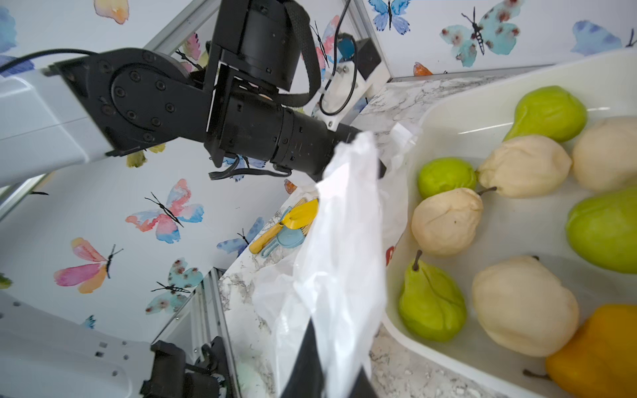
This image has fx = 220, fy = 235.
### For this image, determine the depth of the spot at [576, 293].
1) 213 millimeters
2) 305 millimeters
1

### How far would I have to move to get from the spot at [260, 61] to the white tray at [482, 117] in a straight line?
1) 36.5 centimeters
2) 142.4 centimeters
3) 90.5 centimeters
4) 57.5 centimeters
1

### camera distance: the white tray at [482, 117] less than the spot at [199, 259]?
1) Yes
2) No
1

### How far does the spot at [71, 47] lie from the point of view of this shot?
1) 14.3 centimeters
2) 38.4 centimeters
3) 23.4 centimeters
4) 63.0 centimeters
2

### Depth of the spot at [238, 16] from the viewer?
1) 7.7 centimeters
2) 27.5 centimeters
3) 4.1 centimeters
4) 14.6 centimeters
4

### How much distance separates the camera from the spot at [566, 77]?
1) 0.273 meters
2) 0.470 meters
1

